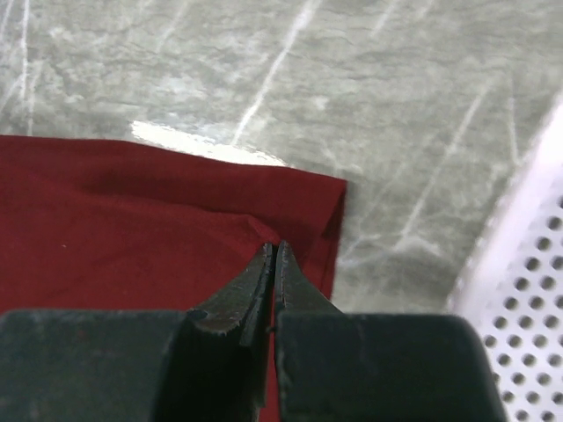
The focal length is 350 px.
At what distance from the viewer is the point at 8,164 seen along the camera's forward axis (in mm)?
248

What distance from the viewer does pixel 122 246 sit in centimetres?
24.0

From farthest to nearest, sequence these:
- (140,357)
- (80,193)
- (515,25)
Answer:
1. (80,193)
2. (515,25)
3. (140,357)

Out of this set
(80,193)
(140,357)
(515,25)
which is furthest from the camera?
(80,193)

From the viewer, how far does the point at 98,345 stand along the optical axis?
0.105 feet

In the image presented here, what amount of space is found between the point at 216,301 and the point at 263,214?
131mm

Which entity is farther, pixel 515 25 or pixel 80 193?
pixel 80 193

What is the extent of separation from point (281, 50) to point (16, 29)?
7.90 inches

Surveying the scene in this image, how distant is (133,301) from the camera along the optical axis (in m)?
0.24

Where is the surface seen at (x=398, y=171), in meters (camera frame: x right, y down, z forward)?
(0.063, -0.021, 0.198)

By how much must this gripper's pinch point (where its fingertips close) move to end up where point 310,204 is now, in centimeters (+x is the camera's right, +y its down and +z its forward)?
(1.9, -2.1, 5.8)

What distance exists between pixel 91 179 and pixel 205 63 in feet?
0.36

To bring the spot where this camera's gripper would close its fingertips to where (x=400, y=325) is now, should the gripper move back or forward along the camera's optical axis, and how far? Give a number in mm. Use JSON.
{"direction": "back", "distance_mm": 116}

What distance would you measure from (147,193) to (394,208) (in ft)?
0.52

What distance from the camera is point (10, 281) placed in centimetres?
26.2

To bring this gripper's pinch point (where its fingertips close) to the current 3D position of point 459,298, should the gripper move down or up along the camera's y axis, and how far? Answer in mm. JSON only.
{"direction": "down", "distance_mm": 31}

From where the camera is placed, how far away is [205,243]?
228 millimetres

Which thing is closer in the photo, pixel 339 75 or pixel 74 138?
pixel 339 75

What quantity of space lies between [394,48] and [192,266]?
0.602 ft

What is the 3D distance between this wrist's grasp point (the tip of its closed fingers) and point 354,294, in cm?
8.0

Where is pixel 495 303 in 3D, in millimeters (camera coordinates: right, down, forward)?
(112, 51, 186)

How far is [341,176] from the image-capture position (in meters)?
0.20

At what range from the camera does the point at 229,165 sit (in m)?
0.22

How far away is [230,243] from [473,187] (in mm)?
148

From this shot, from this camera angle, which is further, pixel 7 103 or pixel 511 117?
pixel 7 103

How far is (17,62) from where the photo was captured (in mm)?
251

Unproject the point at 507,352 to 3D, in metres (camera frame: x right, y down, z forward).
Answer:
(0.119, 0.078, 0.186)
